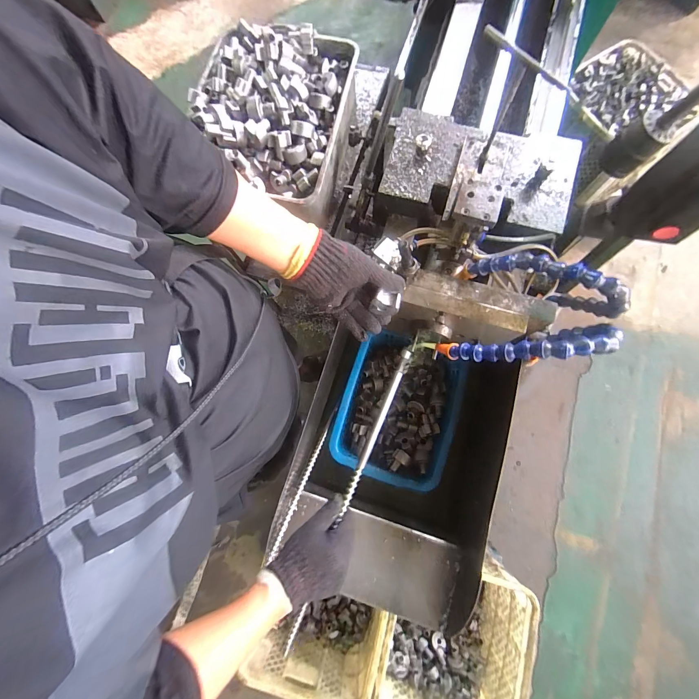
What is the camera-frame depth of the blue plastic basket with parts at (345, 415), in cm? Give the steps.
Opposite edges: (397, 333), (350, 470)
Physical size parallel to the image plane ~ 33.6 cm
Apparent size = sqrt((397 - 350)**2 + (470 - 333)**2) = 145 px
Focal length ~ 320 px
Depth = focal length * physical size / apparent size = 320 * 33.6 / 145 = 74.2 cm
